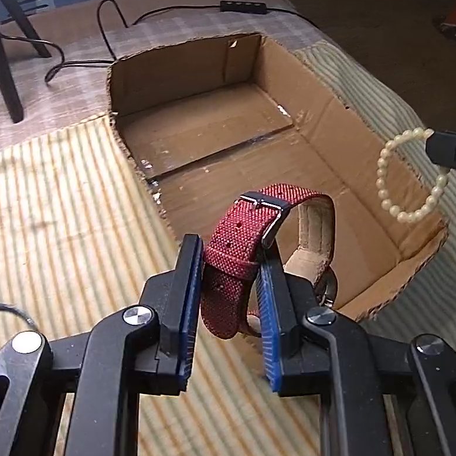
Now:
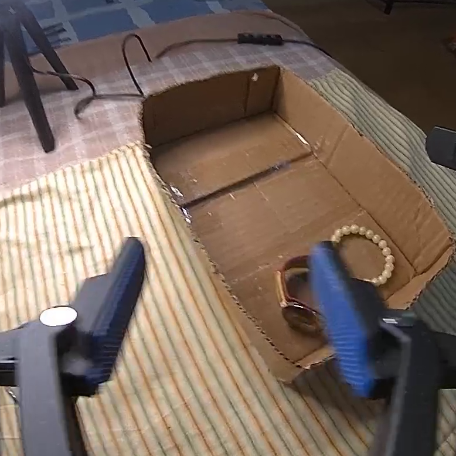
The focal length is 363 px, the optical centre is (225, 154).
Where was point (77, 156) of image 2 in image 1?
[45, 125]
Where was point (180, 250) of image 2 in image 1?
[148, 227]
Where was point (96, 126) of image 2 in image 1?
[66, 94]
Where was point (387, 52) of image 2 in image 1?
[375, 28]
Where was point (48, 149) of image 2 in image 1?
[16, 119]
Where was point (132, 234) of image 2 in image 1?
[97, 209]
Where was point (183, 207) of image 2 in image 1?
[152, 180]
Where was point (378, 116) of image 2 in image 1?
[366, 90]
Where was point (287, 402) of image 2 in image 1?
[260, 396]
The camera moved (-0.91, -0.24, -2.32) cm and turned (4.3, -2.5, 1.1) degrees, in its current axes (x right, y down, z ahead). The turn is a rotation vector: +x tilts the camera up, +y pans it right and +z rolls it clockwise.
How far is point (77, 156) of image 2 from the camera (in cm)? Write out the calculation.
Same point in image 1: (45, 125)
Lens distortion: too large to triangulate
Depth ~ 35.7 cm
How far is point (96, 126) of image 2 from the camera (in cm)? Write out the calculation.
Same point in image 1: (66, 94)
Lens distortion: too large to triangulate
Depth ~ 39.3 cm
